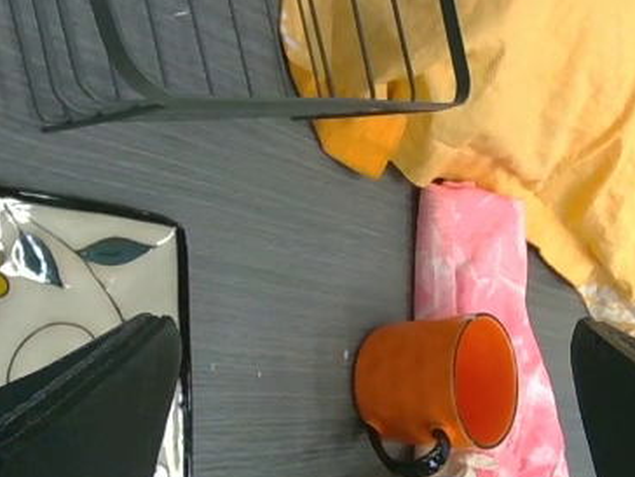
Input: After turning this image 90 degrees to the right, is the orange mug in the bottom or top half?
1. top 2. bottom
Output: 2
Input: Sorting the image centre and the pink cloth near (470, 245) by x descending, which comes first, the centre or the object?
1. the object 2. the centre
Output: 1
